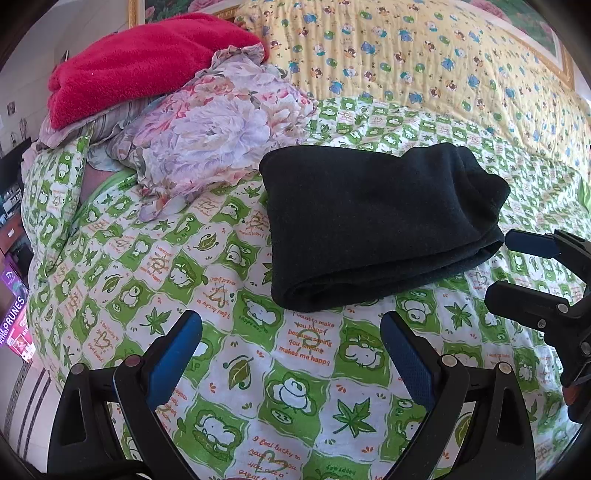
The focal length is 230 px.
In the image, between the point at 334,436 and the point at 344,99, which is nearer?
the point at 334,436

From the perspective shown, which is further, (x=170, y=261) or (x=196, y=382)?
(x=170, y=261)

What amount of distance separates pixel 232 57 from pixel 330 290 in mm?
502

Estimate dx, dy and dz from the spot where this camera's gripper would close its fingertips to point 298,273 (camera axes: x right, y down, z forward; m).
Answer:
(0.005, -0.019, 0.007)

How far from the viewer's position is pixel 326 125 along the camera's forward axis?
435 mm

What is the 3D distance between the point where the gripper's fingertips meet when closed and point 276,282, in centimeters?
2.1

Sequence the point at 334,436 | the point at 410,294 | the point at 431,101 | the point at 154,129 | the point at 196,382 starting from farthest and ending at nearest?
the point at 431,101, the point at 154,129, the point at 410,294, the point at 196,382, the point at 334,436

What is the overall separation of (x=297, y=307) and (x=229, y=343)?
0.176 feet

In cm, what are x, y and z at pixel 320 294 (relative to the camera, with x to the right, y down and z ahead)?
(2.1, 3.3, 15.5)

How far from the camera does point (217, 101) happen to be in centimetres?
32.3

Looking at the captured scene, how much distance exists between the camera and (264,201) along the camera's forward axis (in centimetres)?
25.0

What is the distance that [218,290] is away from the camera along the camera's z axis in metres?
0.172

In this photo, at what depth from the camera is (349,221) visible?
14.7 cm

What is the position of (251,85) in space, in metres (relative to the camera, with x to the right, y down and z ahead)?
(-0.077, -0.324, 0.366)

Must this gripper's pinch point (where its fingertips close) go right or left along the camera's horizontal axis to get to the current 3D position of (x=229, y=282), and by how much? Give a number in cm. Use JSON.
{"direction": "left", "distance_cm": 4.9}

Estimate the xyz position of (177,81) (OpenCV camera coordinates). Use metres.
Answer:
(-0.200, -0.296, 0.288)

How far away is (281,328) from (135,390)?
0.112 meters

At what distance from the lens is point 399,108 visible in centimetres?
42.3

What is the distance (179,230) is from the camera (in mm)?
222

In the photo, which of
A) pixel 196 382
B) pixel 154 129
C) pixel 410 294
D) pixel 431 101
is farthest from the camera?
pixel 431 101

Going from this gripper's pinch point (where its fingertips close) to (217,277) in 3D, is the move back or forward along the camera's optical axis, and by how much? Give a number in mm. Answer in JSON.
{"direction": "forward", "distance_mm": 50}

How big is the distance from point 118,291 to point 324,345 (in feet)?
0.610

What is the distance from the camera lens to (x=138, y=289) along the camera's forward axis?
0.168 metres

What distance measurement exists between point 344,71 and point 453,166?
1.377 ft

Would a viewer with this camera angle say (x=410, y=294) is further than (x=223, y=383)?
Yes

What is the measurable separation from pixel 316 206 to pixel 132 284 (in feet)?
0.578

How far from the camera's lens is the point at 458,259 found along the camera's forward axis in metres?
0.144
